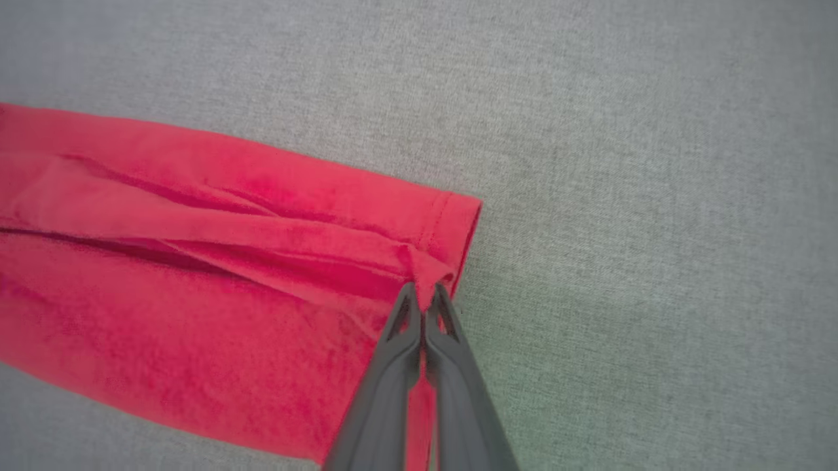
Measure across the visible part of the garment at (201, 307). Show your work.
Physical size ≈ 12.7 cm
Edge pixels: (172, 426), (244, 140)
Size in pixels = √((244 − 172)² + (426 − 140)²) = 295 px
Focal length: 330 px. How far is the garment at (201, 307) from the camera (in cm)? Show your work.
Distance from the camera = focal length × physical size / size in pixels = 330 × 12.7 / 295 = 14.2 cm
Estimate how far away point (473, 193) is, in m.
0.158
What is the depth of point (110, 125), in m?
0.158
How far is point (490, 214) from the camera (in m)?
0.155
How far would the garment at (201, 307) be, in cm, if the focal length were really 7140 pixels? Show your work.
Distance from the camera = focal length × physical size / size in pixels = 7140 × 12.7 / 295 = 307.4 cm
